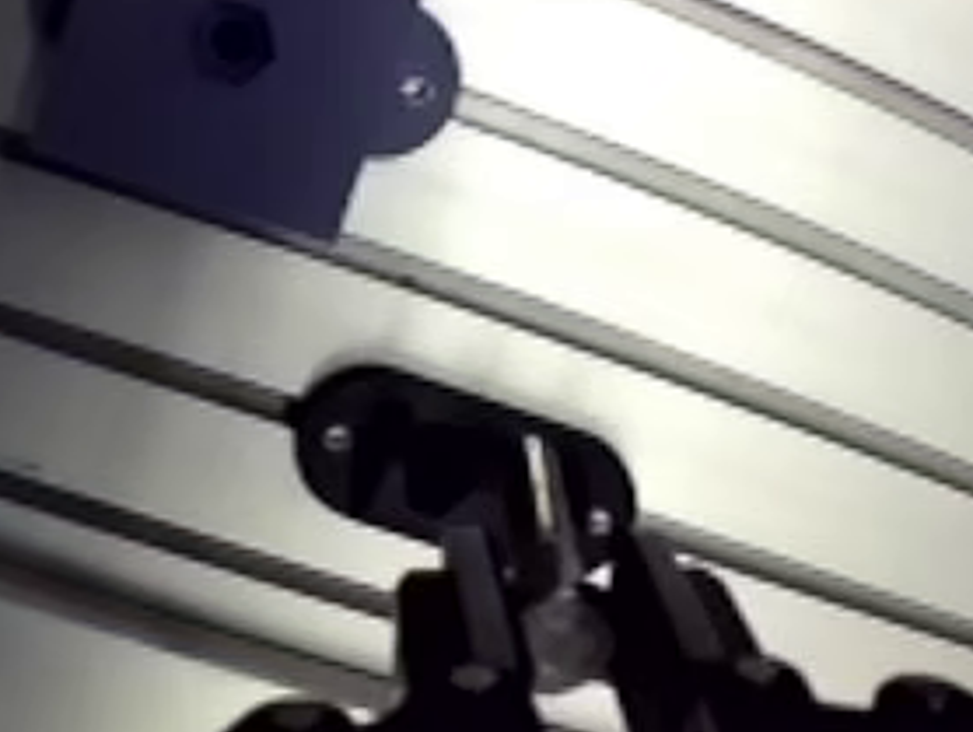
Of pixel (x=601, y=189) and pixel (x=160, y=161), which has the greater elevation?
pixel (x=160, y=161)
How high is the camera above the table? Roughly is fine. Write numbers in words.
three hundred seventy-four millimetres
